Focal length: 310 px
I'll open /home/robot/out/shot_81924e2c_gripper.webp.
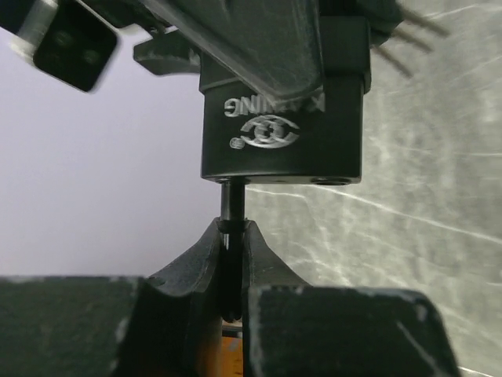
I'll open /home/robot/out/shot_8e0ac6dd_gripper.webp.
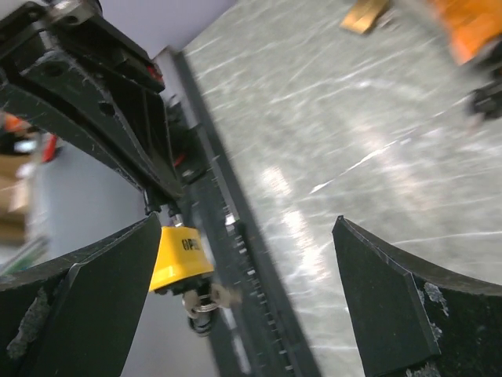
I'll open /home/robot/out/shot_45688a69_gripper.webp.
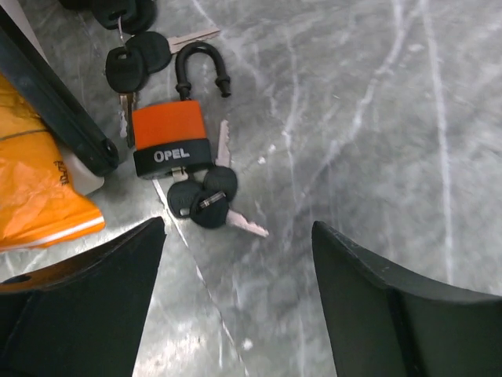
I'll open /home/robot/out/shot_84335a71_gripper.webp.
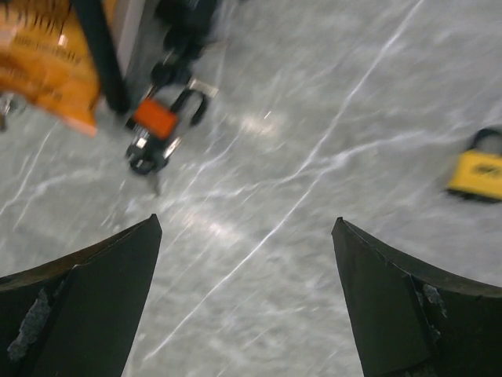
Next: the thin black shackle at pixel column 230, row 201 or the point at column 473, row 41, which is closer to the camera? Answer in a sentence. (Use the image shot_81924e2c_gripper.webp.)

That would be the thin black shackle at pixel column 230, row 201.

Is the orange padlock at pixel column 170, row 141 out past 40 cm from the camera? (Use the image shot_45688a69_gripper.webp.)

no

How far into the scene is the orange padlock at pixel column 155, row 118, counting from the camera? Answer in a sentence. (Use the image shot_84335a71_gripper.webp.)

I'd say 33.6 cm.

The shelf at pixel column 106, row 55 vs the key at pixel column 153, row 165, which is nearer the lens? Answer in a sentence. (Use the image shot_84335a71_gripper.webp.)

The closer one is the shelf.

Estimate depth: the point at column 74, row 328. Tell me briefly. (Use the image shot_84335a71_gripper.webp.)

Close to 8.1 cm.

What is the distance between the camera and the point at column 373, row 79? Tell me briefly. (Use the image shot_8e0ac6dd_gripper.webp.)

Maybe 48.8 cm.

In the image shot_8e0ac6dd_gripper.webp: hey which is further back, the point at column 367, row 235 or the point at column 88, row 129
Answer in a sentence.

The point at column 88, row 129 is more distant.

